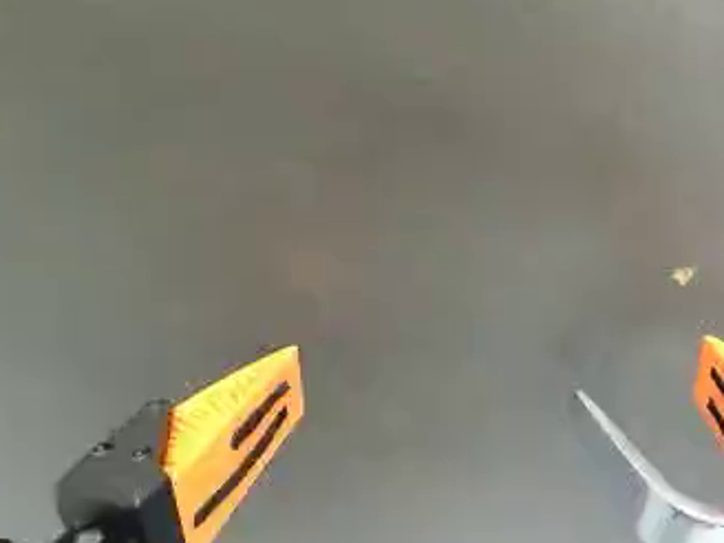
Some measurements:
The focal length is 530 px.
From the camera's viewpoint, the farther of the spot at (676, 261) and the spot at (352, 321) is the spot at (352, 321).
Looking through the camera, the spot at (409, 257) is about 0.182 meters away.
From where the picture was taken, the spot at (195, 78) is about 0.167 meters away.
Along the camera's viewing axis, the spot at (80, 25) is 0.167 meters out.
